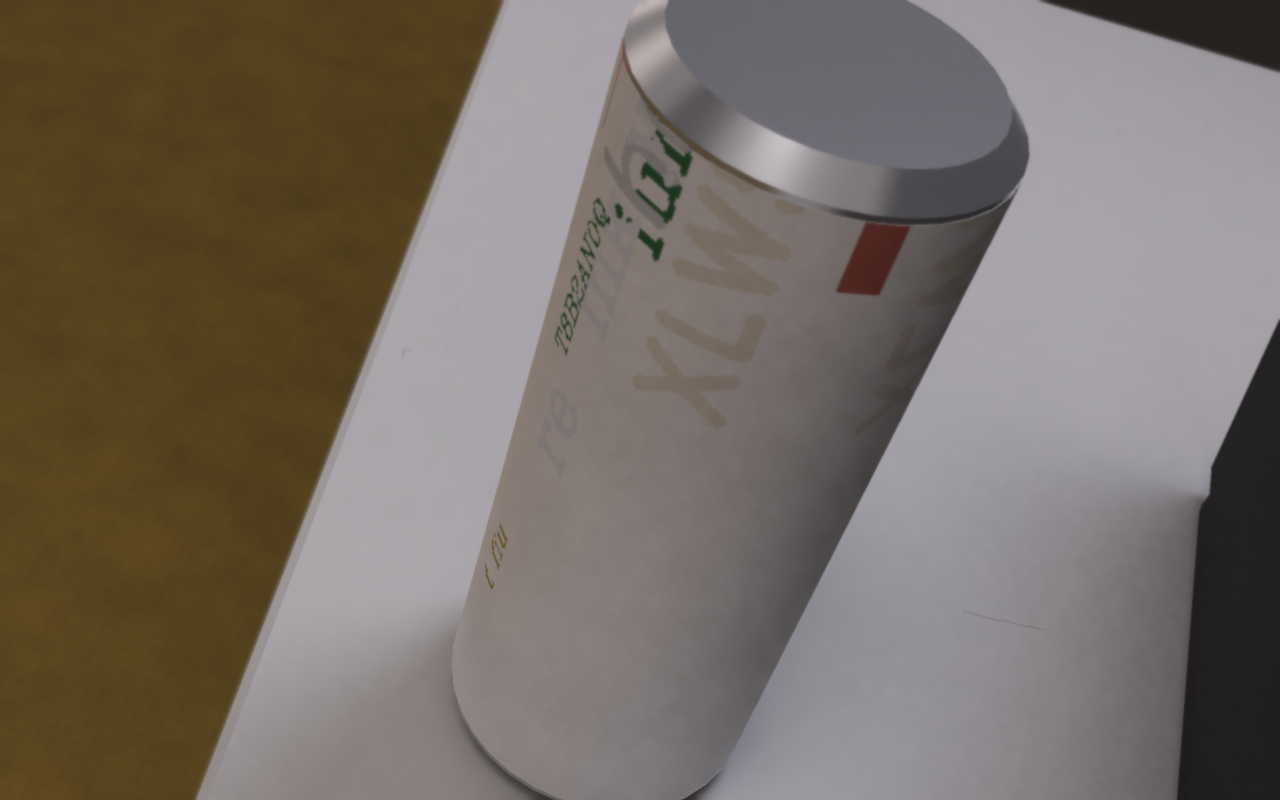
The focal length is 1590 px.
Prompt: What's the z-distance of the spot at (728, 358) from the camera? Measure in cm. Roughly is fine. Just the number.
Response: 20

Prompt: What's the z-distance of the can at (721, 373) from the camera? Measure in cm. Roughly is fine. Just the number.
Response: 20

Prompt: What's the z-distance of the spot at (994, 737) from the camera? Measure in cm. Roughly is fine. Just the number.
Response: 30

Prompt: What's the z-distance of the spot at (23, 127) from the camera? Measure in cm. Roughly is fine. Just the number.
Response: 168

Prompt: What's the z-distance of the spot at (816, 601) from the camera? Measure in cm. Roughly is fine. Just the number.
Response: 31

Prompt: What's the z-distance of the spot at (535, 312) from the camera? Measure in cm. Roughly is fine. Just the number.
Response: 36

